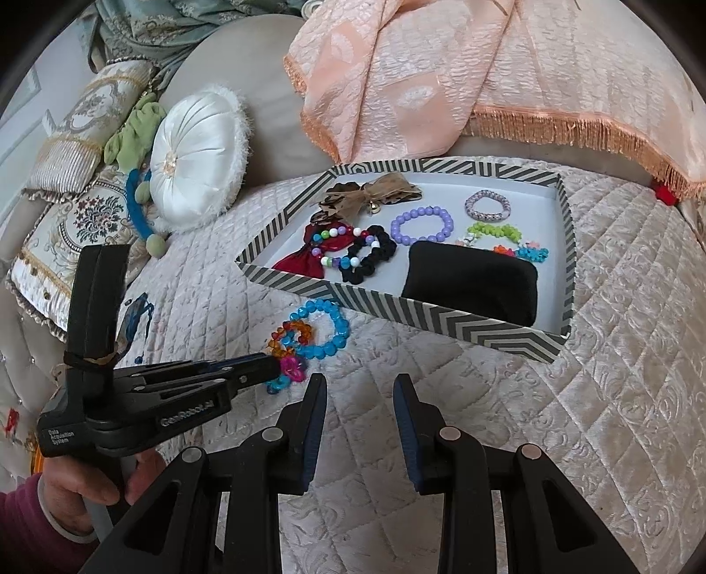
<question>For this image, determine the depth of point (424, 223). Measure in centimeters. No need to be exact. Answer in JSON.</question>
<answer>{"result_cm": 28}</answer>
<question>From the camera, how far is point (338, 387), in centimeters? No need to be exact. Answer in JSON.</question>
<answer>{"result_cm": 20}</answer>
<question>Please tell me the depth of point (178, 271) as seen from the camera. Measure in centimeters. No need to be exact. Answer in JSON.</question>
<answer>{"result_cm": 44}</answer>
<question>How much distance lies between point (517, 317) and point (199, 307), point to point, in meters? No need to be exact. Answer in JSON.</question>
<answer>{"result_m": 0.37}</answer>
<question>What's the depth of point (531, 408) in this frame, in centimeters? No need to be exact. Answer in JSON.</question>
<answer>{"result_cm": 14}</answer>
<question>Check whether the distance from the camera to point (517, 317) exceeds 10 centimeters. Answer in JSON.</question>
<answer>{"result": true}</answer>
